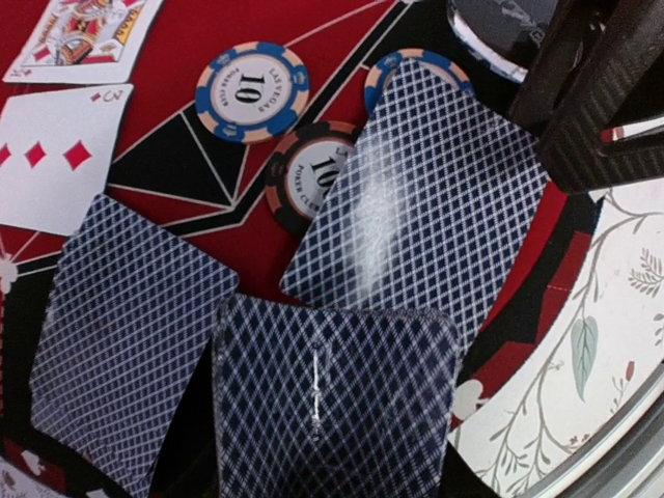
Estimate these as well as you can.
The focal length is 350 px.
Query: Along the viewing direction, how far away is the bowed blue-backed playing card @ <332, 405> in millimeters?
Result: 57 millimeters.
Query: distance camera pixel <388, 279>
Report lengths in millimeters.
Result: 101 millimeters.
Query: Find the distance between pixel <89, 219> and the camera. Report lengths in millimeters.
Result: 102 millimeters.
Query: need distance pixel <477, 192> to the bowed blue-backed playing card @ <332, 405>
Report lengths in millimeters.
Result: 77 millimeters.
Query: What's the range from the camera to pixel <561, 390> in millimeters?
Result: 105 millimeters.
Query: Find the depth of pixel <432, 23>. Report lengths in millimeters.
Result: 114 millimeters.
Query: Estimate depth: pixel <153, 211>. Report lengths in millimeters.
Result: 109 millimeters.
